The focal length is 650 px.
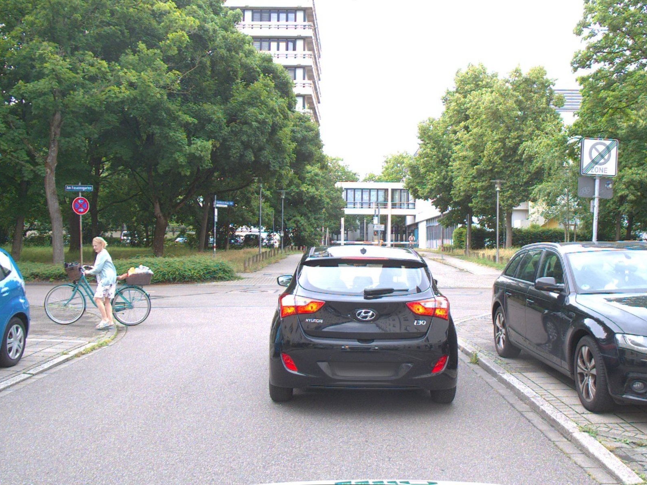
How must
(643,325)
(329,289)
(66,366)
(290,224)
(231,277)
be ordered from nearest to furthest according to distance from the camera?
1. (643,325)
2. (329,289)
3. (66,366)
4. (231,277)
5. (290,224)

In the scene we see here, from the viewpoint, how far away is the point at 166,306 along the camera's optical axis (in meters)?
15.6

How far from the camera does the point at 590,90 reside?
25.2 meters

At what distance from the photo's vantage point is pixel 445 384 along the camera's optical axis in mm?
5576

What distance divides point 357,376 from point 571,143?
1191 inches

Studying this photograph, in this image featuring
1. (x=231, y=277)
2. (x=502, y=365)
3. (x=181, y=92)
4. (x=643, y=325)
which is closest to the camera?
(x=643, y=325)

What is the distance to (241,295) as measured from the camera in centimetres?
1825

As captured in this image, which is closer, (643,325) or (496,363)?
(643,325)

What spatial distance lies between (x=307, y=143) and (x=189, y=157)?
1001 cm

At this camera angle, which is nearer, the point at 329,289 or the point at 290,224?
the point at 329,289

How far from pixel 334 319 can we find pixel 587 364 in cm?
232

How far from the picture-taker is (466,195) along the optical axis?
4509cm

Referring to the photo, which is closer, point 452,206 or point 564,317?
point 564,317

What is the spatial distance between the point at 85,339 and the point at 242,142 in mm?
19234

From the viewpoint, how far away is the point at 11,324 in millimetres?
8298

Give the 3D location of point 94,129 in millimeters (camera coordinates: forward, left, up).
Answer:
(25405, 8787, 4127)

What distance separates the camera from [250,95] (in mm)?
28673

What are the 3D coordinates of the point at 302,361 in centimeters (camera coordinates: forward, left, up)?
(564, 18, -98)

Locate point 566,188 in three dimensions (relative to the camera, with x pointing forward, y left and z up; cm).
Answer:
(3239, -1224, 260)

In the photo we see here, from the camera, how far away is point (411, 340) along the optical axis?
18.3 ft

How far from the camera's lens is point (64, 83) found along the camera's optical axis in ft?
72.3

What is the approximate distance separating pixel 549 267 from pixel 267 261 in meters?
29.3

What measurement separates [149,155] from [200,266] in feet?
22.4
